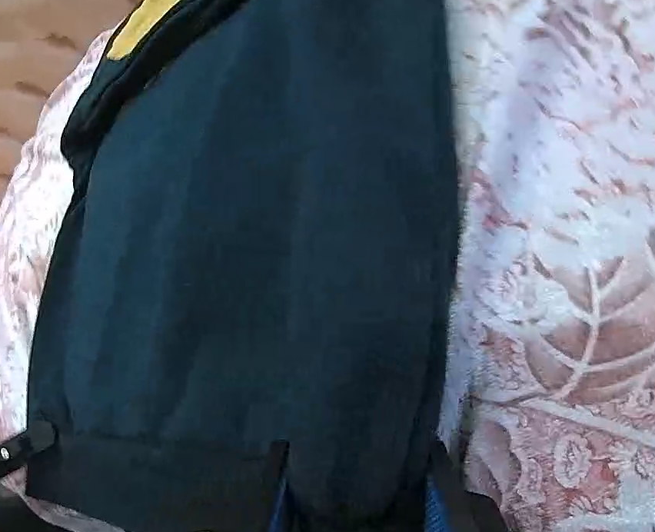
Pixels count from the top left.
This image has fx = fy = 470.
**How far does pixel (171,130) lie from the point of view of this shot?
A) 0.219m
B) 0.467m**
A)

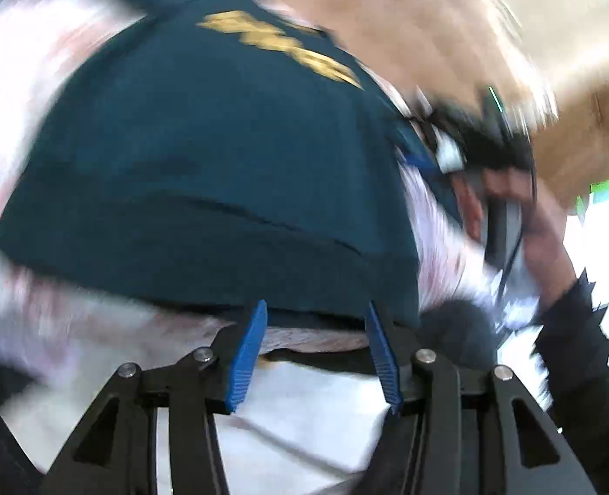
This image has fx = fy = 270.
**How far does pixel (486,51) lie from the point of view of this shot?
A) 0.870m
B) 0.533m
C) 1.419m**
B)

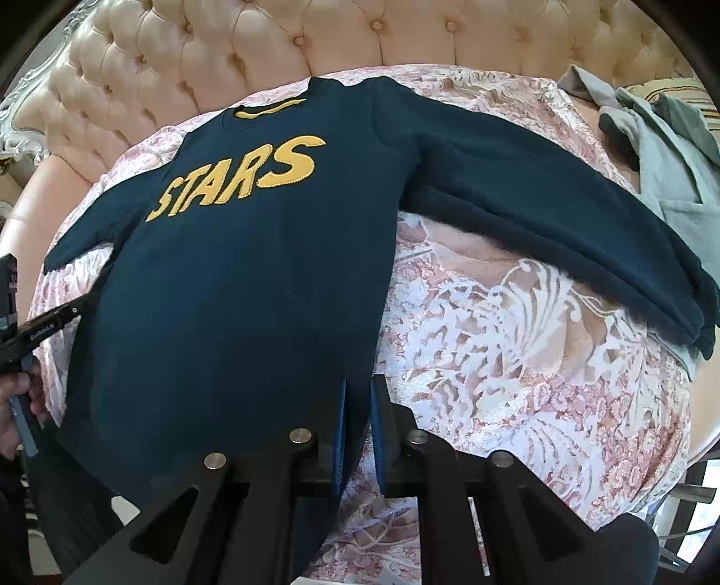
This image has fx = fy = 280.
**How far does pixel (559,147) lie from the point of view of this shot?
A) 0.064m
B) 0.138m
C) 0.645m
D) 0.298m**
B)

